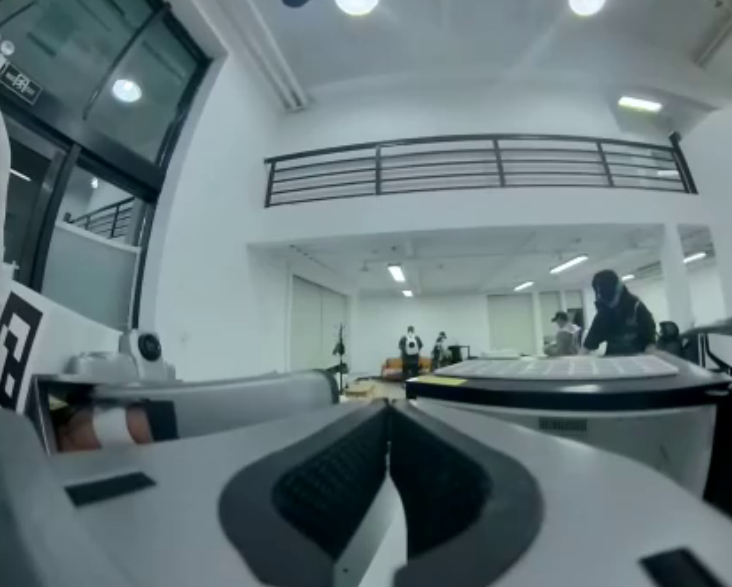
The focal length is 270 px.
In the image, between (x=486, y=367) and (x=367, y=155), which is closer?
(x=486, y=367)

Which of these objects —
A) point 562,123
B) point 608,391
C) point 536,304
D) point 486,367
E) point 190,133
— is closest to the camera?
point 608,391

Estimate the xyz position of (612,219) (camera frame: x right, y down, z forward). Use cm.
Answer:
(292.7, -83.9, 231.1)

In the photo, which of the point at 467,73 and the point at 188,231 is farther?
the point at 467,73

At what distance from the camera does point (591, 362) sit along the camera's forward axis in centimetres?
36.3

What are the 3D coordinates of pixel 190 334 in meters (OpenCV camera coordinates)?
(-1.766, 0.432, 2.472)

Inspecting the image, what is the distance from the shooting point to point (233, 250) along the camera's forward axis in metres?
3.079

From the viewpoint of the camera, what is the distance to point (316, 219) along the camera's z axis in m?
3.107

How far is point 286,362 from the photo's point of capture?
4.320 metres

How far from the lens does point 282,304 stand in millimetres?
4280

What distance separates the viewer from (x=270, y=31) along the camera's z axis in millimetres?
2506

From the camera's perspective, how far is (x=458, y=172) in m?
3.000

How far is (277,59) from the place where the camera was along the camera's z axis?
293.6cm

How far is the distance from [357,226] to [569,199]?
2561 millimetres

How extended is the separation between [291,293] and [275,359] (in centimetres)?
112.2

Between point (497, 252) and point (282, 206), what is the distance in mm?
3347

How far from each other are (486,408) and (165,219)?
288.9 centimetres

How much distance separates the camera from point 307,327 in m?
5.408

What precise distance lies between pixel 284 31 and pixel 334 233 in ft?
9.804

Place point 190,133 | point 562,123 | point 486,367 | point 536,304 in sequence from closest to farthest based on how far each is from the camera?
point 486,367 < point 190,133 < point 562,123 < point 536,304

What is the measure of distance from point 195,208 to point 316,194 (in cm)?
150.4

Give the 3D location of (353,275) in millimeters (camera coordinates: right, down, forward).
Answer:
(-303, -425, 6442)

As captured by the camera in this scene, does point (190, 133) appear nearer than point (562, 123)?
Yes
